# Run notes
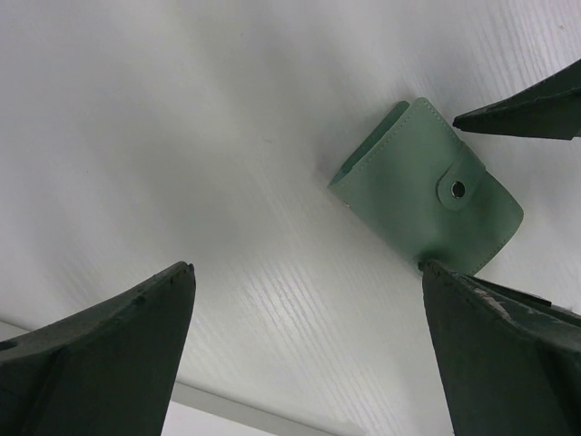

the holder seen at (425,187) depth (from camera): 22 cm.
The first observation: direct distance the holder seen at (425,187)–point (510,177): 8 cm.
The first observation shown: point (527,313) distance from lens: 9 cm.
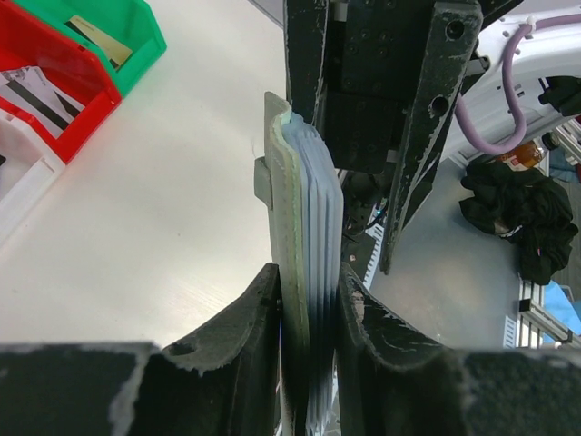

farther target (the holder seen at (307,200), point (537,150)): Point (537,150).
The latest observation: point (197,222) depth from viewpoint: 55 cm.
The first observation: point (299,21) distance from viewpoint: 23 cm.
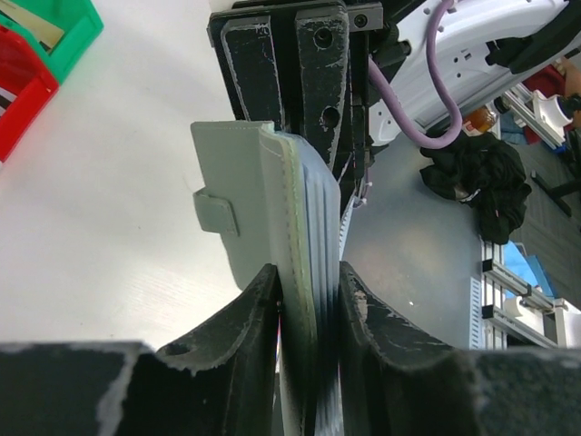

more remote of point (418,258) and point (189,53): Point (418,258).
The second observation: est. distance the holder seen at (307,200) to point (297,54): 11 cm.
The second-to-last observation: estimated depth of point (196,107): 61 cm.
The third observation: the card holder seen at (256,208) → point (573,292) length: 343 cm.
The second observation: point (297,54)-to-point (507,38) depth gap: 15 cm.
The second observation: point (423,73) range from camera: 17 cm.
